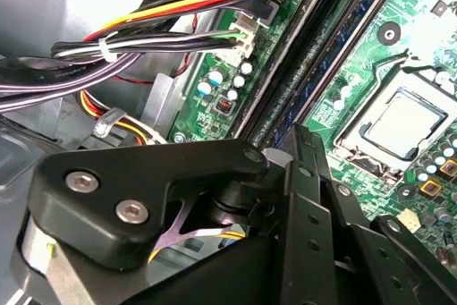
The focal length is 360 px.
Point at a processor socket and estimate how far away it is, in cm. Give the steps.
Location: (410, 111)
Edge pixels: (359, 166), (433, 83)
Apparent size = sqrt((433 - 359)**2 + (166 - 83)**2) = 111 px
Actual size ~ 6.6 cm
Depth = focal length * actual size / apparent size = 360 * 6.6 / 111 = 21.4 cm
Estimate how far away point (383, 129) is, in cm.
20.9
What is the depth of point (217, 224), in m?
0.113
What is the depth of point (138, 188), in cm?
8.1
